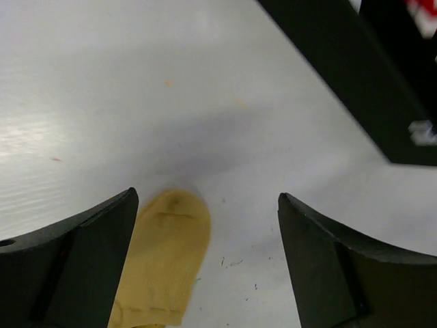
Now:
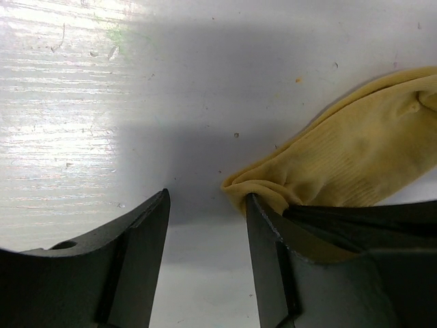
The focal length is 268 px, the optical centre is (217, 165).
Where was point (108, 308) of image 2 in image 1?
on the gripper
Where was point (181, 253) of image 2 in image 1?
out of view
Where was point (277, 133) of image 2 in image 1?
hidden
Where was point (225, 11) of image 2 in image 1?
[49, 183]
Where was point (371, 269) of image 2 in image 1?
on the gripper
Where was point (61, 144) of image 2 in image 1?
out of view
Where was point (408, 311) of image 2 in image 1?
on the gripper
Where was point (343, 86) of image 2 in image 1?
[150, 193]
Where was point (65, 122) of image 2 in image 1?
out of view
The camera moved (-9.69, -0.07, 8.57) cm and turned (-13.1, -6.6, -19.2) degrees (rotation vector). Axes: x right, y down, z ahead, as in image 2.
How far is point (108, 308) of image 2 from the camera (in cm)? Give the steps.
In image 1: it moves with the camera, so can't triangulate
Depth by eye ~ 7.2 cm
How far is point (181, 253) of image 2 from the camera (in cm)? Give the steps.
In image 1: out of view, so can't triangulate
Depth by eye ~ 17.1 cm
